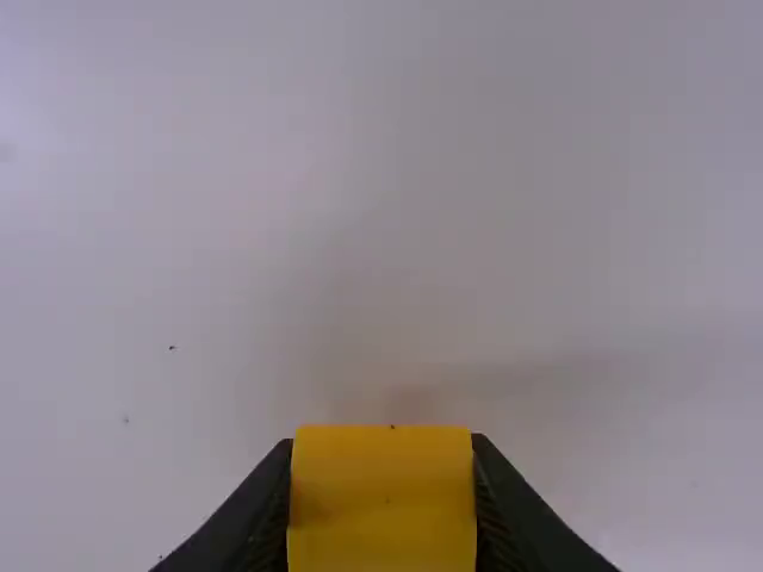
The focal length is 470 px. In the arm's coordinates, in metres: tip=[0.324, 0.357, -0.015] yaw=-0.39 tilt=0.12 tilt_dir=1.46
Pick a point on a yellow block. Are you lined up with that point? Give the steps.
Yellow block: pixel (383, 514)
Going straight down, the gripper lands at: (386, 462)
Gap right in the image ≈ 0.000 m
Gap up in the image ≈ 0.005 m, ignoring height (the point only appears below the landing spot because of the viewpoint)
Image right, in the arm's axes = (cos(yaw), sin(yaw)) = (cos(-0.39), sin(-0.39)) = (0.925, -0.380)
Image up, in the arm's axes = (-sin(yaw), cos(yaw)) = (0.380, 0.925)
Move = gap right × image right + gap up × image up = 0.000 × (0.925, -0.380) + 0.005 × (0.380, 0.925) = (0.002, 0.005) m
Target = tip + move = (0.324, 0.357) + (0.002, 0.005) = (0.326, 0.362) m
Distance to move = √(0.002² + 0.005²) = 0.005 m
Lined up (within 0.02 m)? 0.005 < 0.02, so yes
